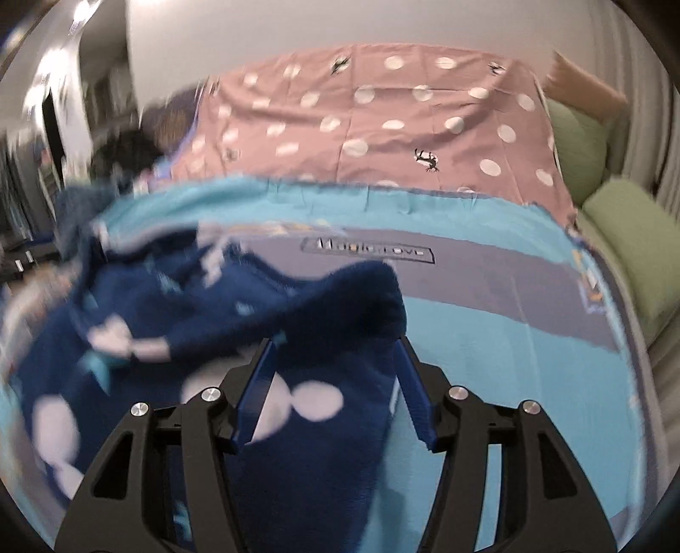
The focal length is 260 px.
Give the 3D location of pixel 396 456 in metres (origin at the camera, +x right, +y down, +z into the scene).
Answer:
(0.040, 0.119, 0.141)

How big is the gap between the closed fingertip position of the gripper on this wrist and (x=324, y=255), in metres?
0.19

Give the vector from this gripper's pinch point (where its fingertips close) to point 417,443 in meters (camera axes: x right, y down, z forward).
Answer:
(0.054, 0.077, 0.017)

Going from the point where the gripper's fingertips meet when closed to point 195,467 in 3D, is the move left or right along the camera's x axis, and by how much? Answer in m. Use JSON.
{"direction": "left", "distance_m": 0.035}

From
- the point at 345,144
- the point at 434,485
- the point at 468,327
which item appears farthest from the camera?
the point at 345,144

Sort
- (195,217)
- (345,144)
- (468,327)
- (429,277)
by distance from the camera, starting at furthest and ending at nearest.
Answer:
(345,144)
(195,217)
(429,277)
(468,327)

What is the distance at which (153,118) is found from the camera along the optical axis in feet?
3.22

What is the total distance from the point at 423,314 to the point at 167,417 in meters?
0.22

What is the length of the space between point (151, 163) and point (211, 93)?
0.43 meters

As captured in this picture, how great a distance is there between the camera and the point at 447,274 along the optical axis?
28.0 centimetres

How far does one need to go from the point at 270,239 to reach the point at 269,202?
29.1 cm

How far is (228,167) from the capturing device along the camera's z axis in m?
0.69

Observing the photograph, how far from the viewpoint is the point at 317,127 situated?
0.76 metres

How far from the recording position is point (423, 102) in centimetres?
71.0

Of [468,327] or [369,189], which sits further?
[369,189]

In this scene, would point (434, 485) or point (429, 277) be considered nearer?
point (434, 485)

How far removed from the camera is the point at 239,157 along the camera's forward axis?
72.1 centimetres

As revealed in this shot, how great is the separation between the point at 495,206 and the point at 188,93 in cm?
141.9

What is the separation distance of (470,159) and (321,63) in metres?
0.69

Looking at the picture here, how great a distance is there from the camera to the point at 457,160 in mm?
641

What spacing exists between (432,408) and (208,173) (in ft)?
2.81

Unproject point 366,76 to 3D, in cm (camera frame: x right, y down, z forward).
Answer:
(11.1, -73.3, 74.7)

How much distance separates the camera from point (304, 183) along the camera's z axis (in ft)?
2.03

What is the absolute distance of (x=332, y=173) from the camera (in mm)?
620

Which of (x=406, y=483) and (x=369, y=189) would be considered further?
(x=369, y=189)

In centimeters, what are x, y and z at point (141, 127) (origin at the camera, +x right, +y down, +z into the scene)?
(-112.8, -86.5, 100.8)

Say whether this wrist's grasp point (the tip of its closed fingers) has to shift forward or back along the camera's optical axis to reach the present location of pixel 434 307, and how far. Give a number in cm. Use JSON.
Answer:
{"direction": "forward", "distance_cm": 11.2}
